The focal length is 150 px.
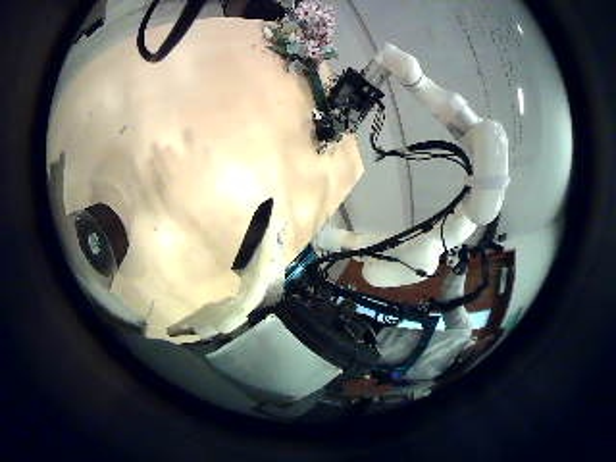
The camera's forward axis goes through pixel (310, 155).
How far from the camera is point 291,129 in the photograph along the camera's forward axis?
42.8 cm

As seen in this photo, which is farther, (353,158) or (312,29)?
(353,158)

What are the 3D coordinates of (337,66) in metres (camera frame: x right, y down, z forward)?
(0.208, -0.676, 0.979)

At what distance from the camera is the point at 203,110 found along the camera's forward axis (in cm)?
26.0

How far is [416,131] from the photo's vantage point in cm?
83.6

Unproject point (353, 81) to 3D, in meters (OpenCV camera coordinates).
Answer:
(0.125, -0.216, 0.386)

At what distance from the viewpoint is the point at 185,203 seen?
0.22 metres

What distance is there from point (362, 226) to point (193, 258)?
1.72m

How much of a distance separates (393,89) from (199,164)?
3.480 ft

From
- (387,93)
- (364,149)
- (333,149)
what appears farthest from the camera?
(364,149)

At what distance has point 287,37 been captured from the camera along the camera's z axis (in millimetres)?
360

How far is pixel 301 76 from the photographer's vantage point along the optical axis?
480 mm

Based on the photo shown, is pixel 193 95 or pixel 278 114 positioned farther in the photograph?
pixel 278 114

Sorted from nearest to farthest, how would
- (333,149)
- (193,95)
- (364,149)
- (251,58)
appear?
(193,95) → (251,58) → (333,149) → (364,149)

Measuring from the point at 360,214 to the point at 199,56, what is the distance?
174.2 cm

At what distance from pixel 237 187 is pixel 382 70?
48.6cm

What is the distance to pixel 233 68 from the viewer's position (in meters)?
0.31

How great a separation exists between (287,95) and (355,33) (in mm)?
834

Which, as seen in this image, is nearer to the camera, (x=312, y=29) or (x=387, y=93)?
(x=312, y=29)

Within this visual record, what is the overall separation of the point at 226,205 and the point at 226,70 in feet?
1.05

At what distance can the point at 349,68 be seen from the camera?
37.9cm

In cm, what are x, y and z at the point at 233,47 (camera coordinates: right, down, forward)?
(-20.9, -29.8, 30.8)

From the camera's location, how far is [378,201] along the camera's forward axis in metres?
1.28
